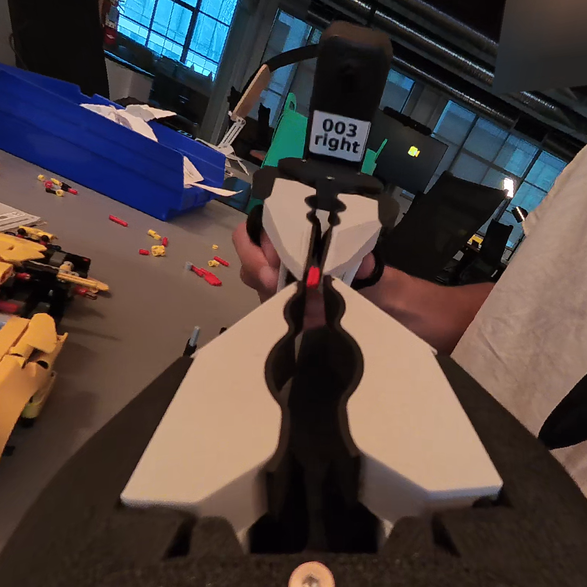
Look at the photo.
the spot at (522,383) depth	10.3 inches
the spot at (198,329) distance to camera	11.3 inches
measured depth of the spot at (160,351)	12.2 inches
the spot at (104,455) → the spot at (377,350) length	2.5 inches
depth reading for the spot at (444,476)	2.5 inches
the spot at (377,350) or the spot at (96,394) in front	the spot at (377,350)
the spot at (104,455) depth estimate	2.8 inches
